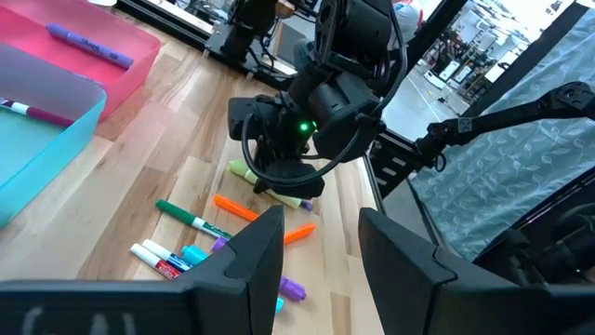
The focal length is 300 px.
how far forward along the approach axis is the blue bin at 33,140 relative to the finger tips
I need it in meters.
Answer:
Looks like 0.218 m.
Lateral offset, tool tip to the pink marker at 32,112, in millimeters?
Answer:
Approximately 313 mm to the left.
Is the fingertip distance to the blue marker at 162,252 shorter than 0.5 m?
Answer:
Yes.
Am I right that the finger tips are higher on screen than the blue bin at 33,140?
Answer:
No.
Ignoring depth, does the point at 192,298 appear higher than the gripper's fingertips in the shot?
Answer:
No.
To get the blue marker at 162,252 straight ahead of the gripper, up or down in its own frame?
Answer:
Move down.
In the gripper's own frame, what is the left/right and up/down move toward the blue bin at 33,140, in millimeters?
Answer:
Go 300 mm to the left and 26 mm down.
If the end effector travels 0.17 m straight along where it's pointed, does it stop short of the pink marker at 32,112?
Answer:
Yes.
